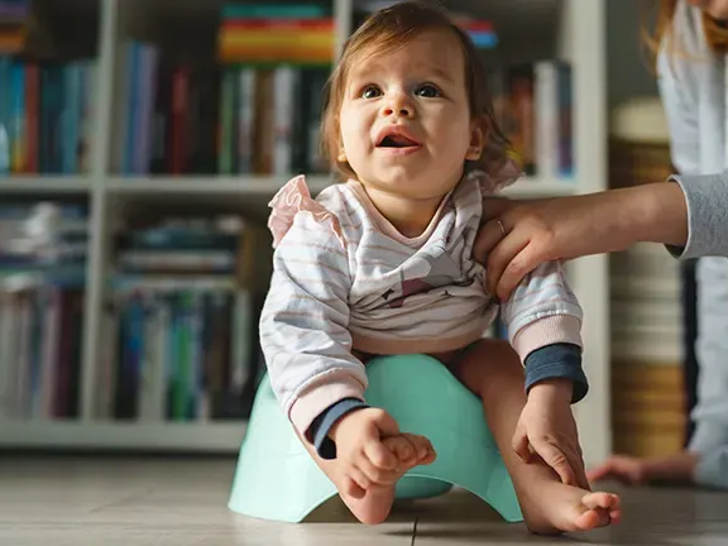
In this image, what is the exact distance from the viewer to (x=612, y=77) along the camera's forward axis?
184 cm

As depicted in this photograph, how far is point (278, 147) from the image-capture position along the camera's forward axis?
1566 mm

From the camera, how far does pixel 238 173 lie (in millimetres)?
1572

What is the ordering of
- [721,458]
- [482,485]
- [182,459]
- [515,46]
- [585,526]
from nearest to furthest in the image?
[585,526] → [482,485] → [721,458] → [182,459] → [515,46]

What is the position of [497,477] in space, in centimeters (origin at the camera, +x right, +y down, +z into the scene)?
(12, 18, 75)

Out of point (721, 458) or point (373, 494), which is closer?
point (373, 494)

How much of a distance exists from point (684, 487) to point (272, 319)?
0.64m

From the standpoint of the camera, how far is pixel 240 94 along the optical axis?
1582 mm

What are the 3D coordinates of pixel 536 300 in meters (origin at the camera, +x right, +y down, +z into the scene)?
(0.15, 0.02, 0.74)

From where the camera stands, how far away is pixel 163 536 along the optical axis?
26.9 inches

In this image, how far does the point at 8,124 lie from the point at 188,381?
22.7 inches

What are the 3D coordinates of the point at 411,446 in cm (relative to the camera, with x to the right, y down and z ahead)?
(3, 12, 61)

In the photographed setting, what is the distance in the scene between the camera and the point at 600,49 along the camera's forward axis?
4.90 feet

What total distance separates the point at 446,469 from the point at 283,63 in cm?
106

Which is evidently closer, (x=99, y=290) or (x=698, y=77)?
(x=698, y=77)

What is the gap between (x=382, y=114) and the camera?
77cm

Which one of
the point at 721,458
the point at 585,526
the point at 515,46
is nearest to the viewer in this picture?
the point at 585,526

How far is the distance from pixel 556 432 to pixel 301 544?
22 centimetres

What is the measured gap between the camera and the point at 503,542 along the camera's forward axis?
26.0 inches

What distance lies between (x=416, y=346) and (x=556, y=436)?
6.8 inches

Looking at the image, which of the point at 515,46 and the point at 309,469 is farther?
the point at 515,46

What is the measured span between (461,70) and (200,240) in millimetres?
856

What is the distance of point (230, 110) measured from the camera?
1581 millimetres
